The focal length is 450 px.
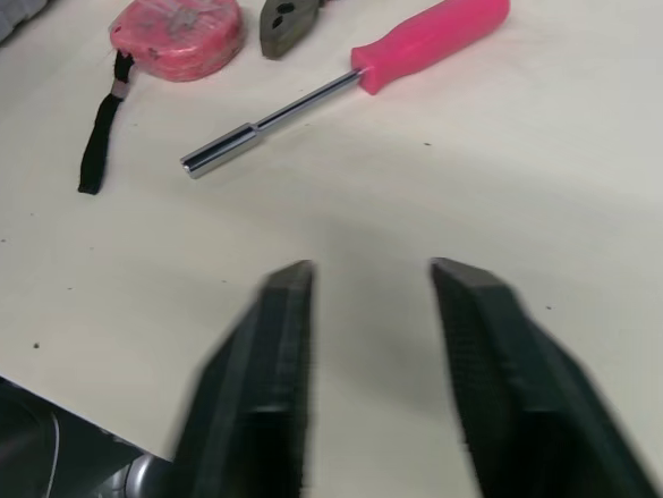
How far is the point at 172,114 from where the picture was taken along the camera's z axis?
214 millimetres

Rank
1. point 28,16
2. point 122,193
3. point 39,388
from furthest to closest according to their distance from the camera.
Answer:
point 28,16
point 122,193
point 39,388

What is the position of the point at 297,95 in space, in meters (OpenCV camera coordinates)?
(-0.016, -0.074, 0.215)

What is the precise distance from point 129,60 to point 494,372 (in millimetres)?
230

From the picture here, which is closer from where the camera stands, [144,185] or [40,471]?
[144,185]

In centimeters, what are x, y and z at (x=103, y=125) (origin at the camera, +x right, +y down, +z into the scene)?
(-10.8, -5.9, 20.9)

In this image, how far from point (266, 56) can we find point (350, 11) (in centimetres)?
5.7

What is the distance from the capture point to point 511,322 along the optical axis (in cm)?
6.8

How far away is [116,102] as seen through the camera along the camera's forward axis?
218 millimetres

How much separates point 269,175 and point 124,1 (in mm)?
163

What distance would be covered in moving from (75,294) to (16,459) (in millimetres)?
182

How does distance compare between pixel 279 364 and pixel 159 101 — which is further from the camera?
pixel 159 101

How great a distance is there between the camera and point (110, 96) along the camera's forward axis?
218 mm

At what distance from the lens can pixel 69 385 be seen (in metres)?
0.156

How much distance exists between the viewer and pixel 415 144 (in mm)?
196

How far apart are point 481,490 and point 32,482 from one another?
12.92 inches

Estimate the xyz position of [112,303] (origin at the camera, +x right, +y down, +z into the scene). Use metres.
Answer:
(-0.084, 0.021, 0.170)

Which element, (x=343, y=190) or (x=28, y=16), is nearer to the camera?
(x=343, y=190)

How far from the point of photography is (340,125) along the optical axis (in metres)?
0.204

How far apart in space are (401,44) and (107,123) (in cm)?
14.3

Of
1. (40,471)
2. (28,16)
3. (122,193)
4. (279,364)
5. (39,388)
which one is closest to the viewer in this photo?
(279,364)

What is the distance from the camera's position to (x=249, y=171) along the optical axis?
0.639 feet

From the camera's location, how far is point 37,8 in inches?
9.53
